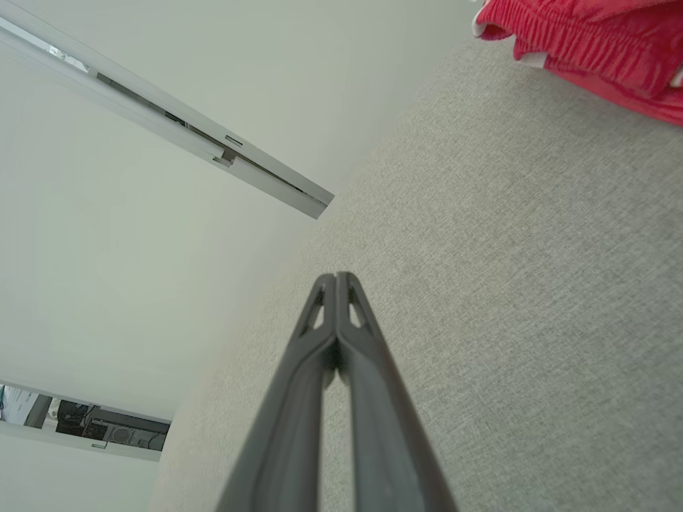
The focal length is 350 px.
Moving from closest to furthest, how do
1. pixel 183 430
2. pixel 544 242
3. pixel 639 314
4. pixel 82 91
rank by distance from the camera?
pixel 639 314 < pixel 544 242 < pixel 183 430 < pixel 82 91

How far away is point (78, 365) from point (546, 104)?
1.28 meters

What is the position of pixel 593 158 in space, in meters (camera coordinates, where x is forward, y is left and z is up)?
(0.179, -0.125, 0.048)

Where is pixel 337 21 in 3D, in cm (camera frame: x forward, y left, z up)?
(59.3, 0.7, 39.9)

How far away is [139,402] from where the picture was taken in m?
1.16

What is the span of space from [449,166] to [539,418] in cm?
17.9

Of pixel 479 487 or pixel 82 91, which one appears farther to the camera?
pixel 82 91

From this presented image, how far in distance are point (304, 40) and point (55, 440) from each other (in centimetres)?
111.8

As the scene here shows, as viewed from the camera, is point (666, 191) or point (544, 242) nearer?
point (666, 191)

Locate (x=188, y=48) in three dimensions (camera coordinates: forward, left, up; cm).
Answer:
(58.4, 26.3, 35.6)

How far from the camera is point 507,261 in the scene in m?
0.19

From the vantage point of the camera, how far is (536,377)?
16.0 cm

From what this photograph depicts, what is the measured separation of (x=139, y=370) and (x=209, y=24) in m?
0.98

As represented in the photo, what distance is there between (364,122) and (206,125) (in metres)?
0.31

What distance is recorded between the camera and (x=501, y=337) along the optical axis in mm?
179

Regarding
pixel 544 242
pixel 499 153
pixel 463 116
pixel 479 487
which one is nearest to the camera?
pixel 479 487

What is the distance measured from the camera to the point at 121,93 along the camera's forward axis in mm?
615

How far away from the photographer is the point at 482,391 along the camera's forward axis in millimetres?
176

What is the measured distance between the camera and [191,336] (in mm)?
1000

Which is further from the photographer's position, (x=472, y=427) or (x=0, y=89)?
(x=0, y=89)

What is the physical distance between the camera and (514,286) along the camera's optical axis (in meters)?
0.18

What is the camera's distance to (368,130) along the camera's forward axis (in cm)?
71.3
